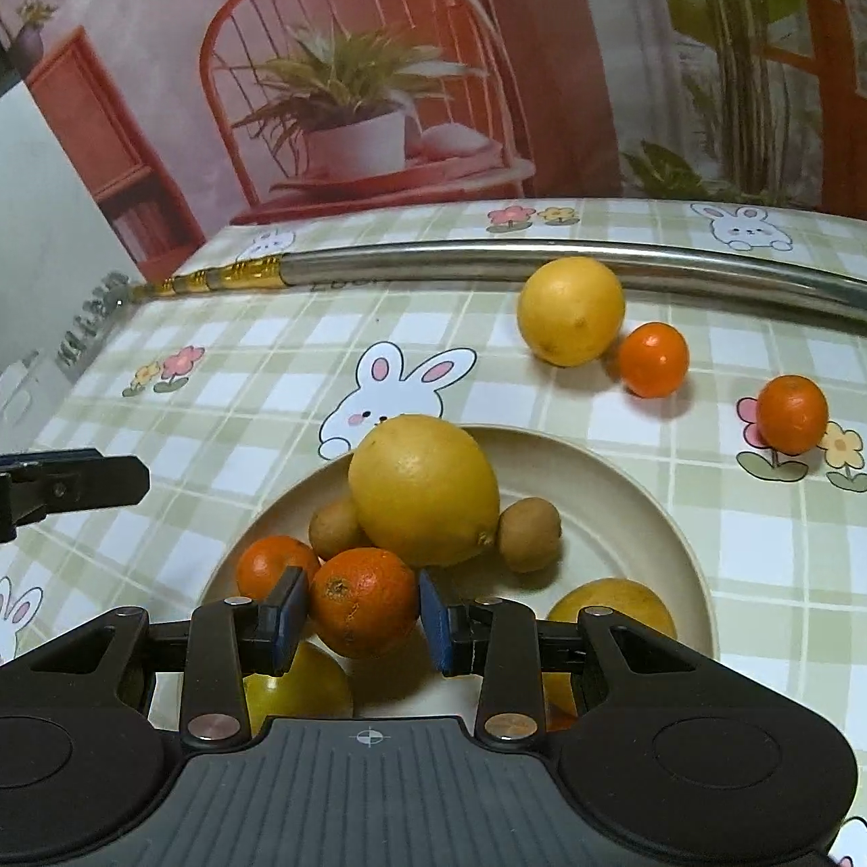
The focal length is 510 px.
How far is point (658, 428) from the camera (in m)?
0.208
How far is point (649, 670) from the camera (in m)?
0.073
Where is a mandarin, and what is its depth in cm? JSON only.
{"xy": [364, 600], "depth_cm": 13.2}
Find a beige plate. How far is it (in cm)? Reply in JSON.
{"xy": [644, 523], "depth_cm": 16.3}
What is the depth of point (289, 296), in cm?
40.1
